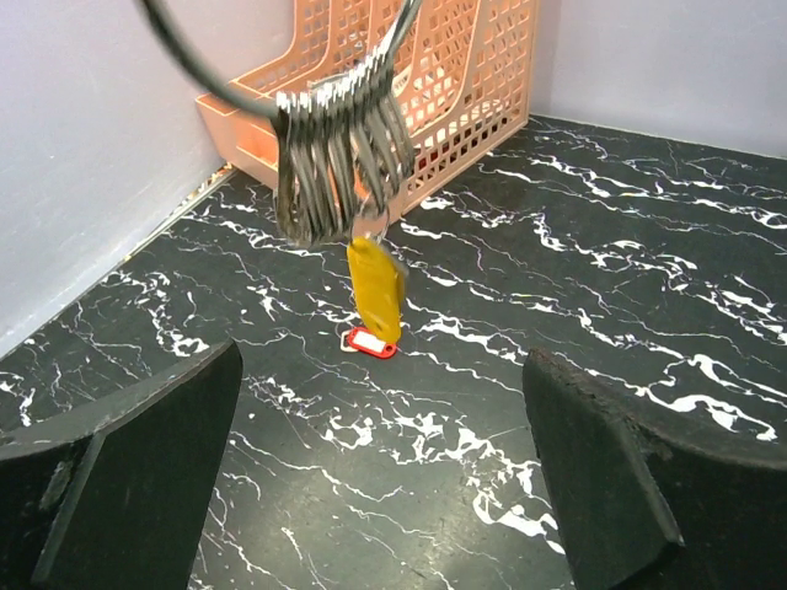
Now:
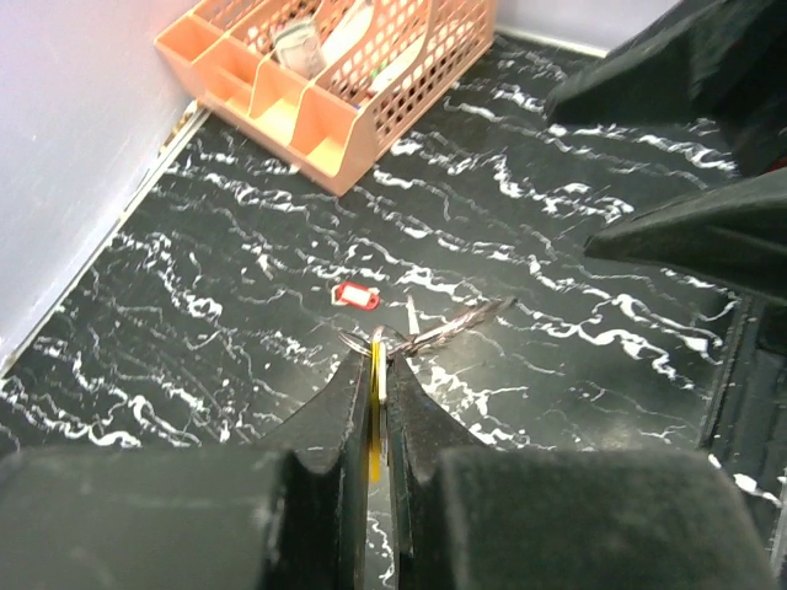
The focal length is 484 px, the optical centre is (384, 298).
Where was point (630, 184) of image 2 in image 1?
[690, 243]
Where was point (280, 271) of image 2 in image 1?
[285, 313]
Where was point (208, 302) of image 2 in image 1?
[196, 343]
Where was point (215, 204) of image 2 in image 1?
[226, 248]
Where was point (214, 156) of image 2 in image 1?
[234, 206]
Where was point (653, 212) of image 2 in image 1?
moved
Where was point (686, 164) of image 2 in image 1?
[754, 225]
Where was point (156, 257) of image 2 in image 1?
[150, 295]
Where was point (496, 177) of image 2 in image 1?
[535, 231]
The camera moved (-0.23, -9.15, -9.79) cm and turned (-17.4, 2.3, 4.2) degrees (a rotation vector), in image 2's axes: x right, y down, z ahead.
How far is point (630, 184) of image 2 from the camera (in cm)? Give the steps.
In image 1: (690, 243)
Lens distortion: small
Without the rotation = (690, 243) rotated by (17.4, -2.3, -4.2) degrees = (679, 63)
Shift in y = 63 - 184 = -121 px
Pixels from centre = 63 - 298 = -235 px
Depth = (focal length * move down - pixels from centre * move ahead) / shift = (484 * (-9.15) - (-235) * (-9.79)) / (-121) = (-4428.6 - 2300.65) / (-121) = -6729.25 / (-121) = 55.6 cm
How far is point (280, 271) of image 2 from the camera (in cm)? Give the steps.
In image 1: (285, 313)
Lens distortion: small
Without the rotation = (285, 313) rotated by (17.4, -2.3, -4.2) degrees = (256, 171)
Shift in y = 171 - 271 = -100 px
Pixels from centre = 171 - 298 = -127 px
Depth = (focal length * move down - pixels from centre * move ahead) / shift = (484 * (-9.15) - (-127) * (-9.79)) / (-100) = (-4428.6 - 1243.33) / (-100) = -5671.93 / (-100) = 56.7 cm
